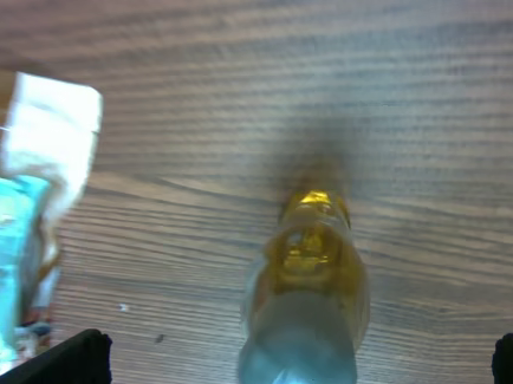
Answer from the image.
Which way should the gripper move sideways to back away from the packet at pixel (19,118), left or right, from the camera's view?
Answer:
right
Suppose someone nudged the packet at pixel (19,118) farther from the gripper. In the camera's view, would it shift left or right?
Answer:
left
